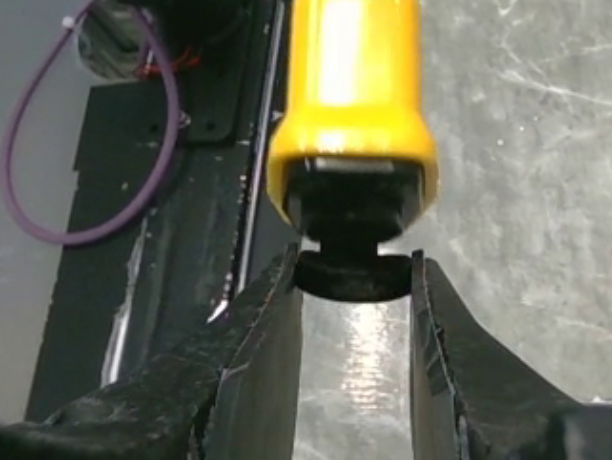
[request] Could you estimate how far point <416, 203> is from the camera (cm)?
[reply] approx. 13 centimeters
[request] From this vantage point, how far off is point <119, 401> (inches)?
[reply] approx. 3 inches
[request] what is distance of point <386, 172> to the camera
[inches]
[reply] approx. 5 inches
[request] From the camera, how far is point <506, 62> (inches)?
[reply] approx. 18 inches
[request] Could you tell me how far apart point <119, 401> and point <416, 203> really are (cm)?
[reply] approx. 6 centimeters
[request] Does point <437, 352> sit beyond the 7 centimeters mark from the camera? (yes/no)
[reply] yes
